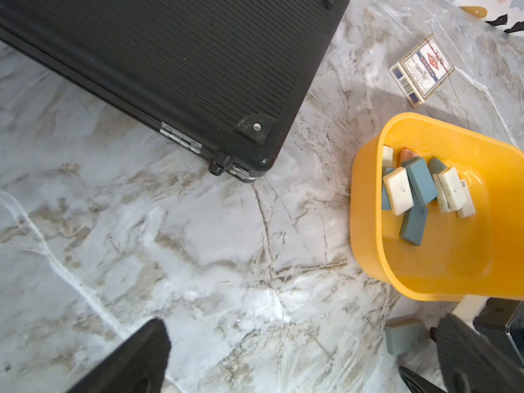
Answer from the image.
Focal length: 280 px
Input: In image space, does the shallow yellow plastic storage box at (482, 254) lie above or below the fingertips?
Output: above
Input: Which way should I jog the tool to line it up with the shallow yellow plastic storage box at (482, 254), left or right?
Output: right
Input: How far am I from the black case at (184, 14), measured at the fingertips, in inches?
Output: 8.5 in
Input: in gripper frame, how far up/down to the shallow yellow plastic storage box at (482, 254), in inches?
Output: down: 6.5 in
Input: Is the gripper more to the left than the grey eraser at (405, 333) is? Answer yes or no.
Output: yes
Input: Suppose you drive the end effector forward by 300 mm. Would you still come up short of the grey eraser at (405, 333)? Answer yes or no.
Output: no
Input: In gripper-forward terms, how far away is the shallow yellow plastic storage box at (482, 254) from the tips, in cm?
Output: 21.5 cm
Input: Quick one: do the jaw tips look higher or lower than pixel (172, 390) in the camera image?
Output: higher
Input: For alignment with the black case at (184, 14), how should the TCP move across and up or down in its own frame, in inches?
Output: left: 3.5 in / up: 3.6 in
